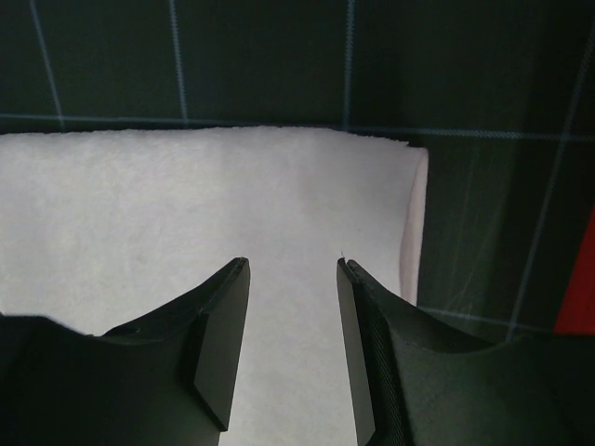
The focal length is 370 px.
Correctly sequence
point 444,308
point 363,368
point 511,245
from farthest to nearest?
point 444,308 → point 511,245 → point 363,368

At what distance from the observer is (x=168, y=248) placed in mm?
259

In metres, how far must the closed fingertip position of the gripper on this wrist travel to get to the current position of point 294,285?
0.09

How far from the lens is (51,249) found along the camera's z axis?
0.999ft

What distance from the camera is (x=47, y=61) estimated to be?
250 mm

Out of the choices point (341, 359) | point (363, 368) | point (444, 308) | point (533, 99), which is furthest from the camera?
point (341, 359)

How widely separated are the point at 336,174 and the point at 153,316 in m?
0.14

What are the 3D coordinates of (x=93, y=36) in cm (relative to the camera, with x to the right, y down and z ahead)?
(-13.2, -11.9, 23.1)

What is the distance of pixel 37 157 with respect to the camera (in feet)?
0.87

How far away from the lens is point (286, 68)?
199 mm

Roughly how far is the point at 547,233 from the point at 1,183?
0.38m

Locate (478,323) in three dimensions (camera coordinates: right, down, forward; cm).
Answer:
(10.8, 6.1, 21.9)

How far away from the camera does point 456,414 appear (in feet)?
0.16

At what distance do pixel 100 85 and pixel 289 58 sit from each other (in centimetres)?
13.7

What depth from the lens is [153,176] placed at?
0.769ft

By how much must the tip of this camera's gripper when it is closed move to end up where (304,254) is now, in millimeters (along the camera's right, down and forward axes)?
(6, 2, 76)

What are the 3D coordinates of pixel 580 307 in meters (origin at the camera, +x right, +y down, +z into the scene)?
(0.133, 0.040, 0.170)

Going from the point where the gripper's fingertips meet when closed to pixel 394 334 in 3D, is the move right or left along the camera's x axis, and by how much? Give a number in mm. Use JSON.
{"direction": "right", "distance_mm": 23}

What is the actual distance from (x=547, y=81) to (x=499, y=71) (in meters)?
0.02

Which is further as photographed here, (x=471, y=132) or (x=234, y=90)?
(x=234, y=90)

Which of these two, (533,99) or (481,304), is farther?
(481,304)

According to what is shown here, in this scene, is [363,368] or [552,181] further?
[552,181]

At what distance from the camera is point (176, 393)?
66mm

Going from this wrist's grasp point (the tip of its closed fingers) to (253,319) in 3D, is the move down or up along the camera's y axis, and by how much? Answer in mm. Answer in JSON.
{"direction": "down", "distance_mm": 51}

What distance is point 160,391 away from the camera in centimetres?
6.0

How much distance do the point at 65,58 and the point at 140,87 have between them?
62 millimetres

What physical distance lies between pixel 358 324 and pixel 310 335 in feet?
0.48
